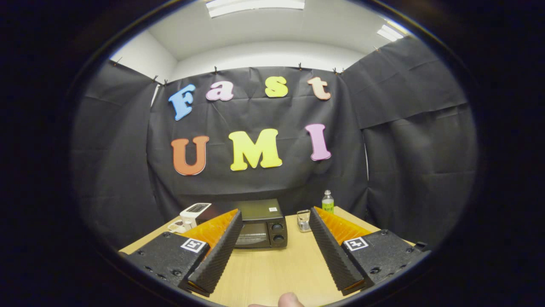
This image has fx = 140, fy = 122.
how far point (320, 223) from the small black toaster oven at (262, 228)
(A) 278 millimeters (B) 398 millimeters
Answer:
B
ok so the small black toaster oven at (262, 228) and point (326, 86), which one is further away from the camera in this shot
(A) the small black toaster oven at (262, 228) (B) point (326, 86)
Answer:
B
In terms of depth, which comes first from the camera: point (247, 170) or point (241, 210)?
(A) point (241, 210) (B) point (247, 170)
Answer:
A
